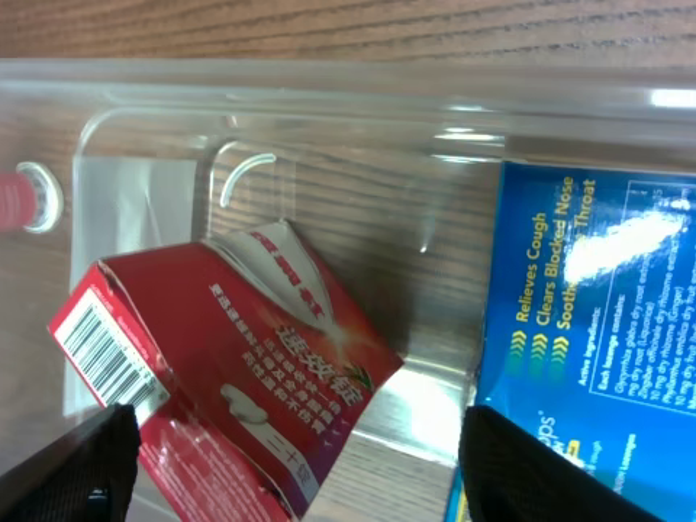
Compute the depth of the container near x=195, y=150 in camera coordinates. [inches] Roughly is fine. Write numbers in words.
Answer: eight inches
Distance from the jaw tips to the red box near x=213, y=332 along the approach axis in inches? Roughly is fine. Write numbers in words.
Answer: one inch
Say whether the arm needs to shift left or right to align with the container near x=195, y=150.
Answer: left
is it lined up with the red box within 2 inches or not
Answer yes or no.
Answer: yes
